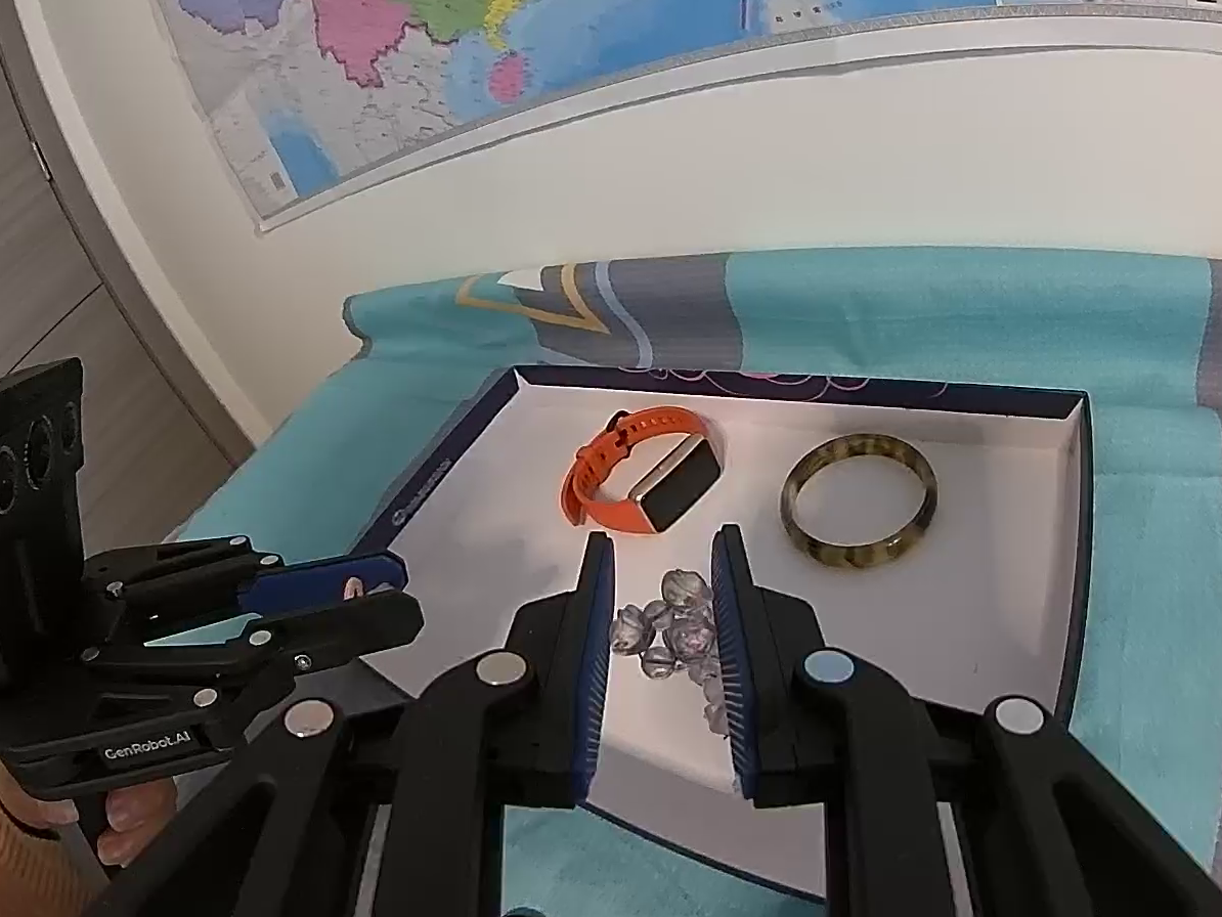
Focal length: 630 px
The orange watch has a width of 6.8 centimeters.
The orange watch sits 25.7 centimeters from the camera.
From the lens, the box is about 18.0 centimeters away.
